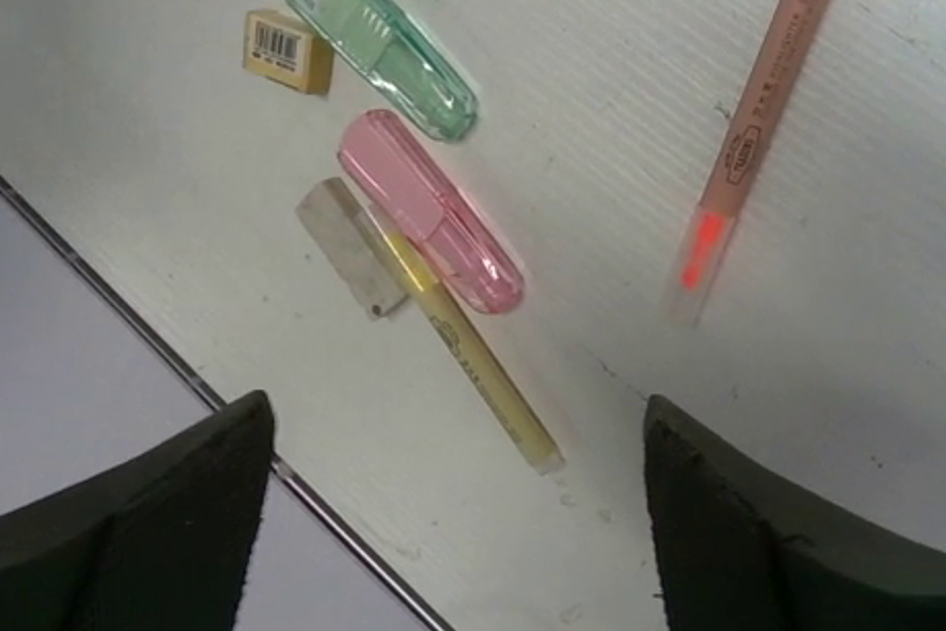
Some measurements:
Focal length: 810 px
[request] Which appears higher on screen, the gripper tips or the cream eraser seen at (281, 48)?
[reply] the cream eraser seen at (281, 48)
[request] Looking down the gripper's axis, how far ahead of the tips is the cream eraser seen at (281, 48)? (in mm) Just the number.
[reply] 178
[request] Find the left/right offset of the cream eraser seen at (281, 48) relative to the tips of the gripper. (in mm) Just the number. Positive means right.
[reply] -71
